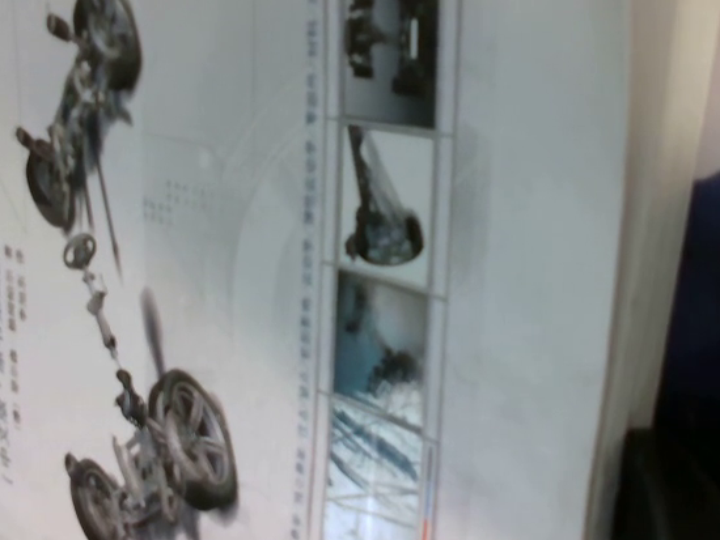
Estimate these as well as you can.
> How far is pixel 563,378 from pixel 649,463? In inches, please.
0.6 inches
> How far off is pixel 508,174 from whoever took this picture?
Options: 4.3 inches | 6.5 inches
4.3 inches
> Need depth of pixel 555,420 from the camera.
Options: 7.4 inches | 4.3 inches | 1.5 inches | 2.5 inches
4.3 inches
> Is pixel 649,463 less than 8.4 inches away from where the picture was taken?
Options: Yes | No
Yes
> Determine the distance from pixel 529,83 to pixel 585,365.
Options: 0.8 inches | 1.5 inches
1.5 inches
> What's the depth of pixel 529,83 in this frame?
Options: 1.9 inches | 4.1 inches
4.1 inches
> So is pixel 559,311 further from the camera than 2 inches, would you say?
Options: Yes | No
Yes
